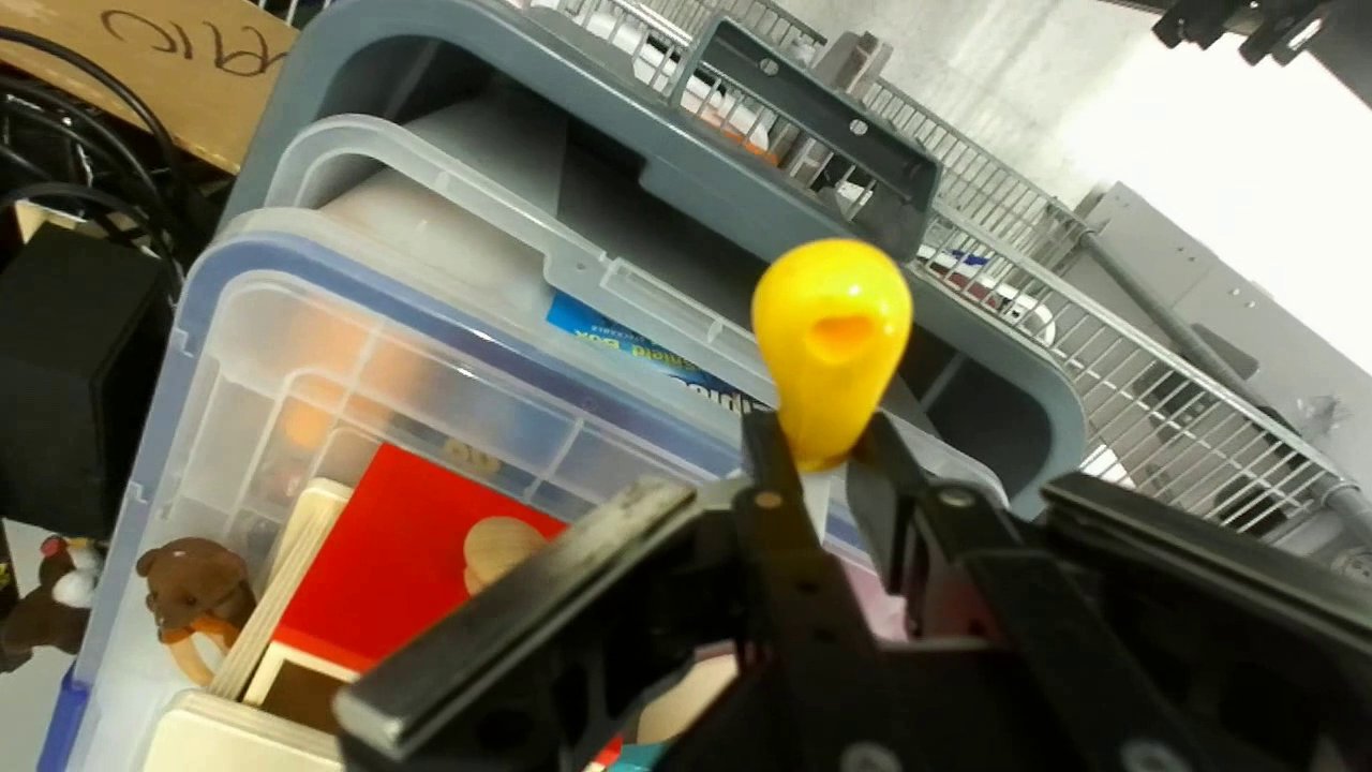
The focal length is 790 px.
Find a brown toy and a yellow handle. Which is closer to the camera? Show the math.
Brown toy: at (202, 602), depth ≈ 32.9 cm
Yellow handle: at (831, 298), depth ≈ 14.0 cm
Depths: 14.0 < 32.9
Closer to the camera: yellow handle
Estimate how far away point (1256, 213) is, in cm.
120.8
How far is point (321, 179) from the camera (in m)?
0.331
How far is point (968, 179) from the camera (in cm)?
129.3
